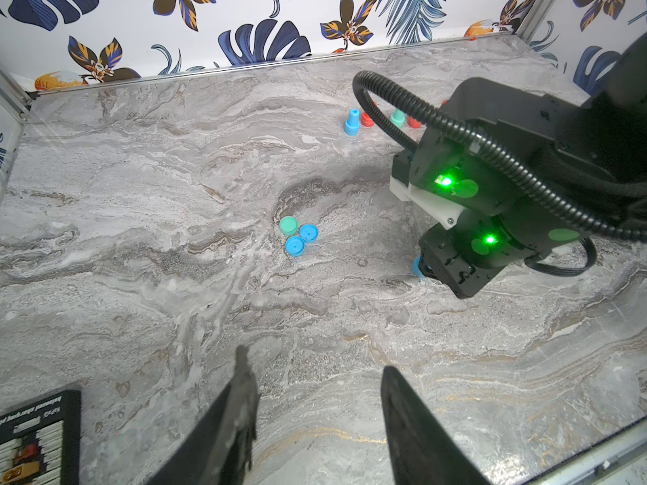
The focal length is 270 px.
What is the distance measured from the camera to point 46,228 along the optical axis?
36.4 cm

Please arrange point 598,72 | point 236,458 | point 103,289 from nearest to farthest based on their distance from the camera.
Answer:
1. point 236,458
2. point 103,289
3. point 598,72

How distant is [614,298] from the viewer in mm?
376

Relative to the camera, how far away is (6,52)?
449 millimetres

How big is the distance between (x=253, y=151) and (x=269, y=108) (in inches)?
4.31

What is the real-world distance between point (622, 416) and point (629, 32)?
2.429 feet

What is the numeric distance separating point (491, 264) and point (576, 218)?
0.318 feet

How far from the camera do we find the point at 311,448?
0.28 meters

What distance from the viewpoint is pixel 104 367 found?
0.969ft

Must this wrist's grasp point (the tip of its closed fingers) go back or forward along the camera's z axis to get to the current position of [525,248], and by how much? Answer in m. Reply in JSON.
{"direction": "forward", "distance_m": 0.106}

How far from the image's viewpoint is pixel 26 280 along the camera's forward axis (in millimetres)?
331

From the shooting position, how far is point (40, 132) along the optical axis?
17.50 inches

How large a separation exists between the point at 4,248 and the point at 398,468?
51.6cm

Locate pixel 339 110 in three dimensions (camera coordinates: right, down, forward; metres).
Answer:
(0.030, -0.242, 0.518)

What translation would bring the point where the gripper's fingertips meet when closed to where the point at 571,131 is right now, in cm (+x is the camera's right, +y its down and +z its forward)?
(14.1, -10.4, 5.4)

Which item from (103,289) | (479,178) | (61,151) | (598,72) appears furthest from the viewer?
(598,72)

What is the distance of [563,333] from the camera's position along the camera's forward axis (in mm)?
350

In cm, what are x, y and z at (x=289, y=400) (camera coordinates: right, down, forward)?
(-3.6, 15.5, 29.5)

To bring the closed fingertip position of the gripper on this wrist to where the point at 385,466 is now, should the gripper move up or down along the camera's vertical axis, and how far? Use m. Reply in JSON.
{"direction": "down", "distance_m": 0.158}

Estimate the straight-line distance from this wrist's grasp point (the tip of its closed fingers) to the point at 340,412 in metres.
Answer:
0.23

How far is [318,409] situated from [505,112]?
0.960ft

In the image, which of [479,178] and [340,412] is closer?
[479,178]

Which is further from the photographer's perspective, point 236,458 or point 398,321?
point 398,321

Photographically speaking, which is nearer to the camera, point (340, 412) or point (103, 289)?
point (340, 412)

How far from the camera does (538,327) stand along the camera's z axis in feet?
1.15

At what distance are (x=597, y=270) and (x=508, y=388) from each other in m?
0.23

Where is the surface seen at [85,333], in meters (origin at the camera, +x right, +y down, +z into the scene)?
(-0.270, 0.096, 0.309)
